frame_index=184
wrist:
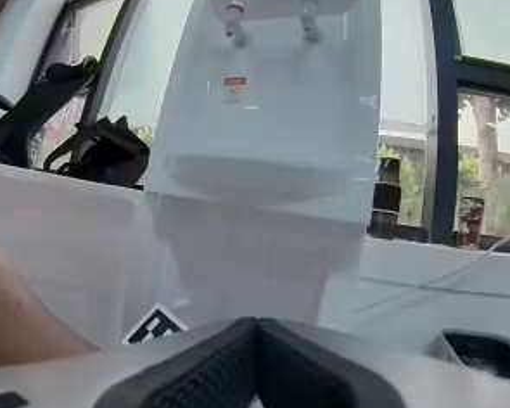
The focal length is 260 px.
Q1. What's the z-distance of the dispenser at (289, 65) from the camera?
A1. About 0.336 m.

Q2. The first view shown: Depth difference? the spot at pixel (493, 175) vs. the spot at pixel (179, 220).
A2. About 0.385 m.

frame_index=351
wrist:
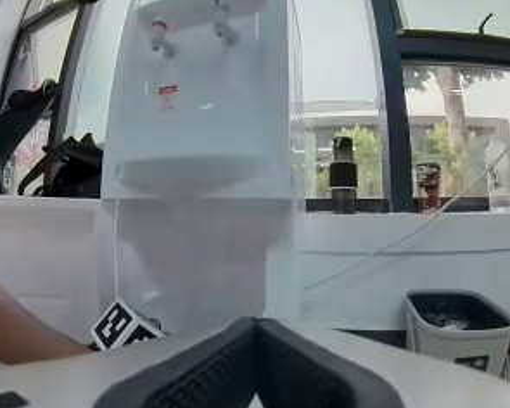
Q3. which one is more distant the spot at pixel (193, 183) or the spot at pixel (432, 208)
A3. The spot at pixel (432, 208).

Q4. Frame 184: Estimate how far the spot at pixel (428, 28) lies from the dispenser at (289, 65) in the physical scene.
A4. About 0.957 m.

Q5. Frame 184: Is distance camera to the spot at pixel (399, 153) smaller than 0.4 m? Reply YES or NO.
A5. NO.

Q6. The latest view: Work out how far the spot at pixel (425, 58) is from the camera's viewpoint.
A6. About 0.845 m.

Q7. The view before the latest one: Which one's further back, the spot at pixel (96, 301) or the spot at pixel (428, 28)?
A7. The spot at pixel (428, 28).

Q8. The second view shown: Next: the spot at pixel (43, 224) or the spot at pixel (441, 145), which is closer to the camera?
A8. The spot at pixel (43, 224).

